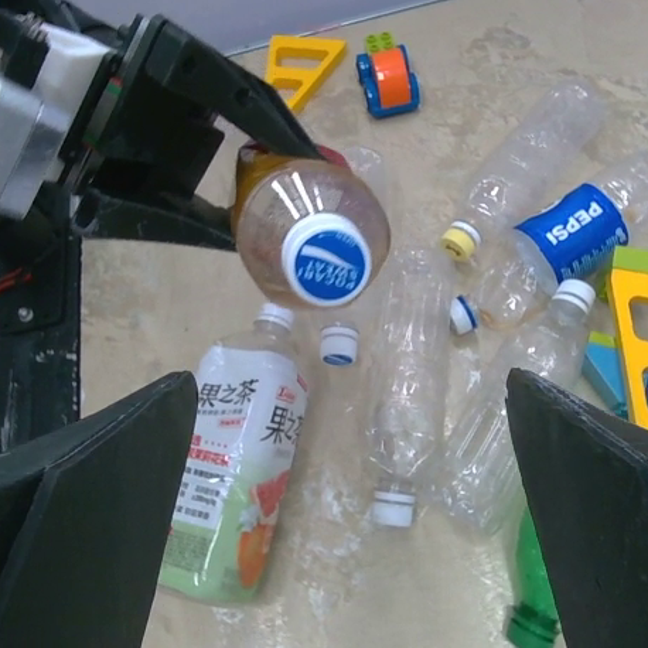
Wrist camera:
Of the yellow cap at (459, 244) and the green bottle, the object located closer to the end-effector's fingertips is the green bottle.
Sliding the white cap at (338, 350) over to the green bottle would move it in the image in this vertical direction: down.
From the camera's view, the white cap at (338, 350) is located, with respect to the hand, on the left.
